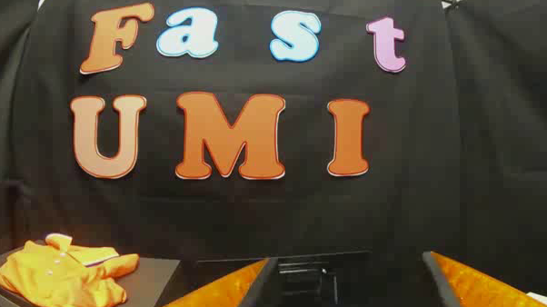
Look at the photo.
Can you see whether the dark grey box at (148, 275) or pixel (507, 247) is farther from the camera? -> pixel (507, 247)
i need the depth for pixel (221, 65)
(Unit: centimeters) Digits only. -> 113.1
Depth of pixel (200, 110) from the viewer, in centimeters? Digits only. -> 110.6
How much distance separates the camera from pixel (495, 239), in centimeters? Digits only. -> 103.8
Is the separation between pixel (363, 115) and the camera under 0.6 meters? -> No.
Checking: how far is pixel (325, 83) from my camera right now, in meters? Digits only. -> 1.180
